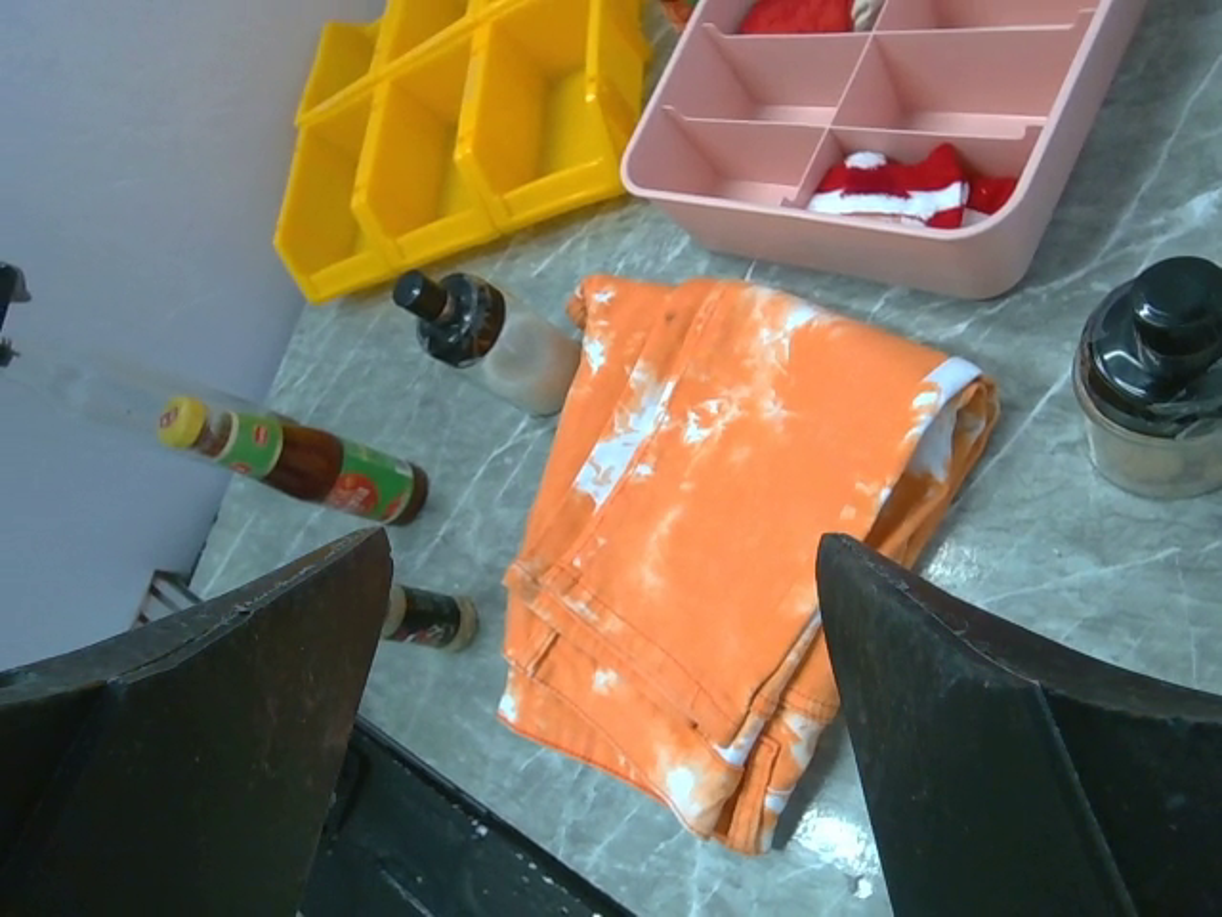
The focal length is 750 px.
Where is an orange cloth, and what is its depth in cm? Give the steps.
Location: (745, 478)
Opposite edges: (570, 754), (814, 308)
Span in the image = sqrt((814 - 570)^2 + (754 - 308)^2) = 508 px
True span: about 28.4 cm
Depth = focal length * true span / span in the image = 750 * 28.4 / 508 = 41.9 cm
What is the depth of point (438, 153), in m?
0.709
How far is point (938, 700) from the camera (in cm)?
8.9
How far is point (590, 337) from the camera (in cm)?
47.5
